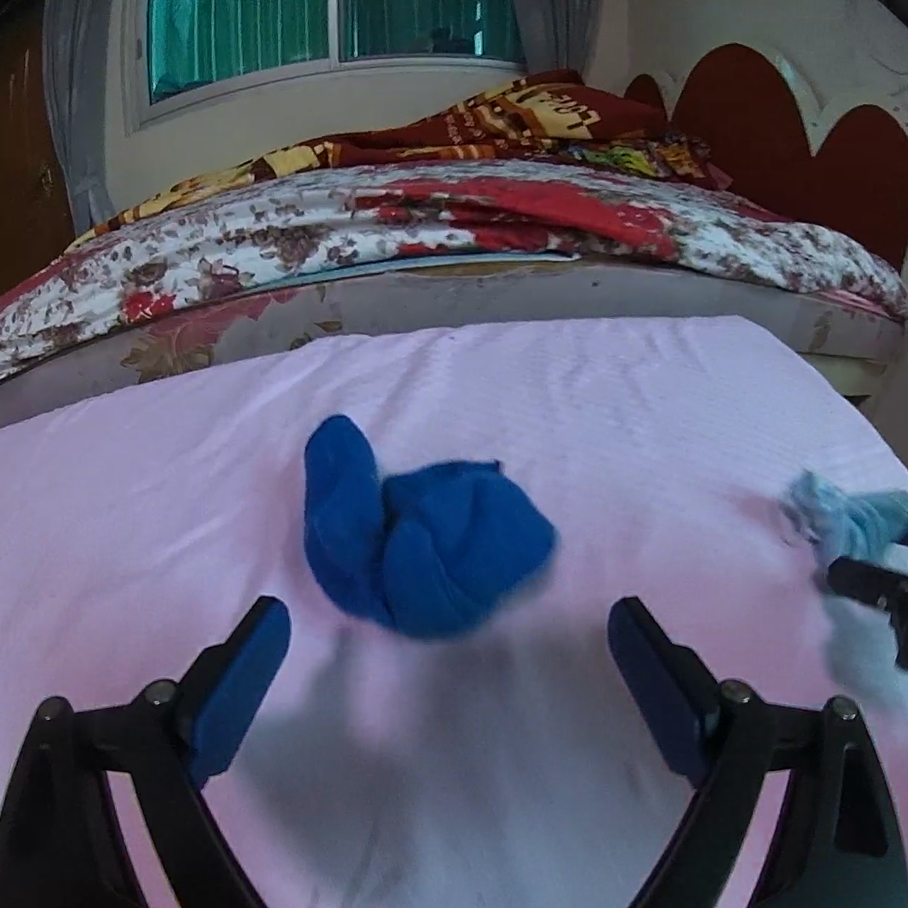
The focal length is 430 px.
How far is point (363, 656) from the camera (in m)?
0.147
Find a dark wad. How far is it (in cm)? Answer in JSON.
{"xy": [419, 534], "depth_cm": 12.9}
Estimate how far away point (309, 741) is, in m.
0.123
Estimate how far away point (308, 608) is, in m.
0.159
